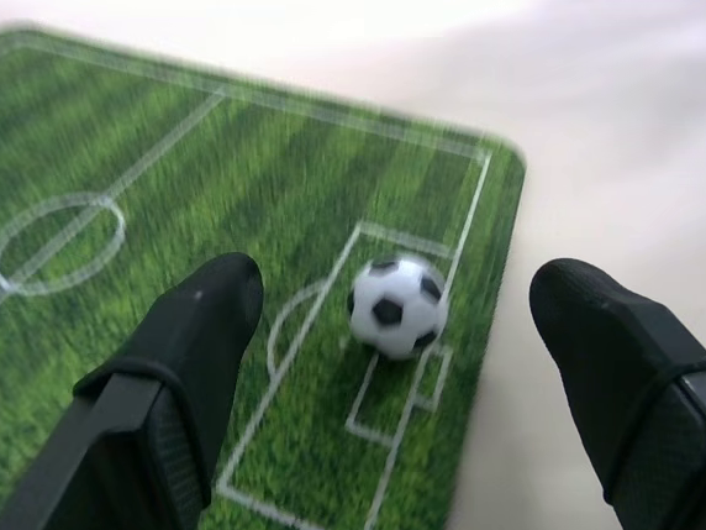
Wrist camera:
the surface at (352, 300) distance to camera: 0.12 meters
viewer distance to the soccer ball near (396, 307): 0.12 meters
point-to-point distance the surface at (573, 46)–the soccer ball near (396, 307): 0.20 meters
depth reading for the surface at (337, 475): 0.11 meters
the surface at (626, 93) depth (from camera): 0.21 meters
measured depth of the surface at (573, 46): 0.24 meters
